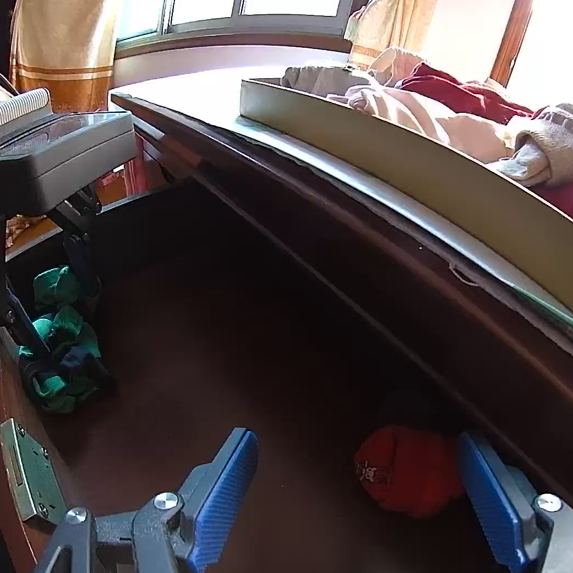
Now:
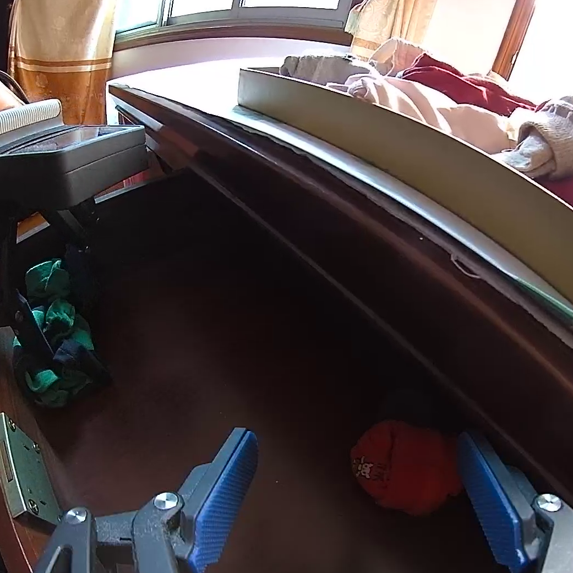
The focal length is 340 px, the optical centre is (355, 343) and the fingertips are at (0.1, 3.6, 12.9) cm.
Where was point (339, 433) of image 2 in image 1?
[336, 430]
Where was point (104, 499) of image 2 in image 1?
[111, 503]
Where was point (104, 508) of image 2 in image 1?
[107, 509]
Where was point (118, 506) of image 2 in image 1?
[119, 506]
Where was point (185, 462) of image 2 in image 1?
[187, 464]
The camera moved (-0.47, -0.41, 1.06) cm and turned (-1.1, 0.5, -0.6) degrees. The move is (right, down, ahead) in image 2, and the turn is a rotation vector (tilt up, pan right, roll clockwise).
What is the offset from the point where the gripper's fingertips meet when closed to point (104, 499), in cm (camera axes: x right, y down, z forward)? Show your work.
In image 1: (111, 503)
Lens distortion: too large to triangulate
Depth ≈ 15.0 cm
Right of the camera ≈ -15.5 cm
Down from the camera ≈ 9.7 cm
Offset = (right, down, depth) - fingertips = (-15.5, 9.7, 15.0) - (0.1, 3.6, 12.9) = (-15.6, 6.1, 2.1) cm
Would closing now pinch that exact spot? no
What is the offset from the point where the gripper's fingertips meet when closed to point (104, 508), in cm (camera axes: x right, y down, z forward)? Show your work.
In image 1: (107, 509)
Lens distortion: too large to triangulate
Depth ≈ 14.7 cm
Right of the camera ≈ -15.4 cm
Down from the camera ≈ 10.1 cm
Offset = (right, down, depth) - fingertips = (-15.4, 10.1, 14.7) - (0.1, 3.6, 12.9) = (-15.5, 6.5, 1.8) cm
Would closing now pinch that exact spot? no
